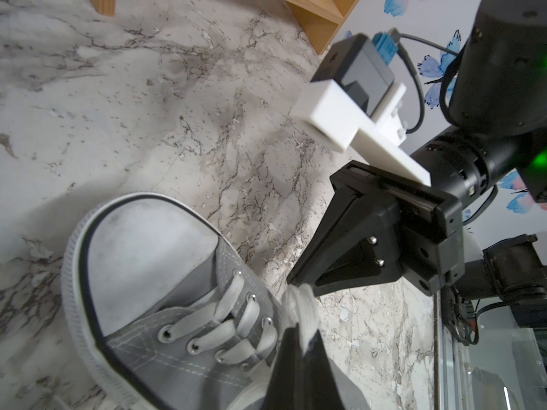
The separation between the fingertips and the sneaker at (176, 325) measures 2.6 in.
